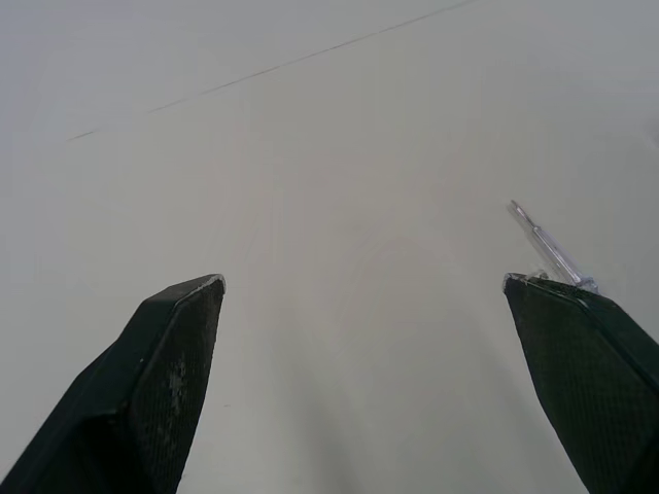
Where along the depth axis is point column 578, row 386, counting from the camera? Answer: 7.2 cm
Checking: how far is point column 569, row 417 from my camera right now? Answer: 7.5 cm
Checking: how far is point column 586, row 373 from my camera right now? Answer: 6.9 cm
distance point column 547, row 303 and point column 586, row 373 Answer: 1.6 cm
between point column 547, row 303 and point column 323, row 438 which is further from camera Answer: Point column 323, row 438
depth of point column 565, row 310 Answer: 7.5 cm
